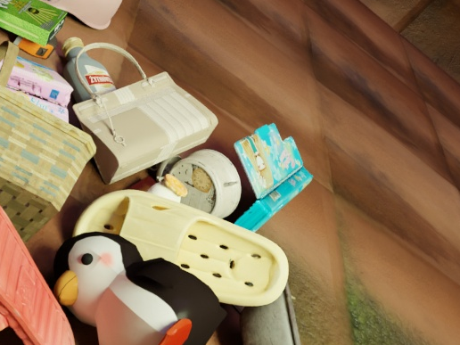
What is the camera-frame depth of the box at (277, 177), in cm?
126.1
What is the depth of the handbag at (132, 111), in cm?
115.7
